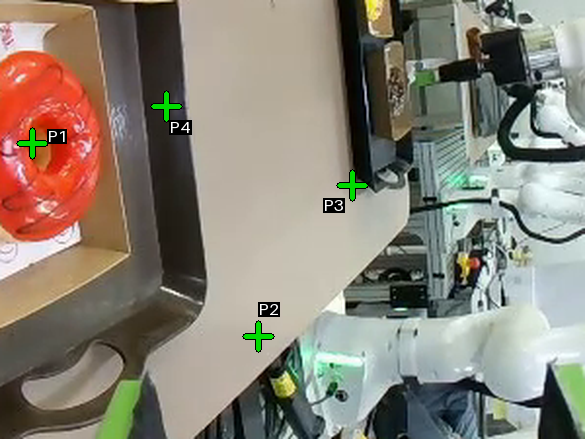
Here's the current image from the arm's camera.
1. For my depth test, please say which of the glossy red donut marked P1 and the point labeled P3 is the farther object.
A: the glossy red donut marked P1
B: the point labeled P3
B
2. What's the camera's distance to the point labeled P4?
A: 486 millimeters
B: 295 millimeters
A
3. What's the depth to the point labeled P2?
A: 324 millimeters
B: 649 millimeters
B
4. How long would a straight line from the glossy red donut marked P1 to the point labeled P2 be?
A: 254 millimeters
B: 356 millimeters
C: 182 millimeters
B
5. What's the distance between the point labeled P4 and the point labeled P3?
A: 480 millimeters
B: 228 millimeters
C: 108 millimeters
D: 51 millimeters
A
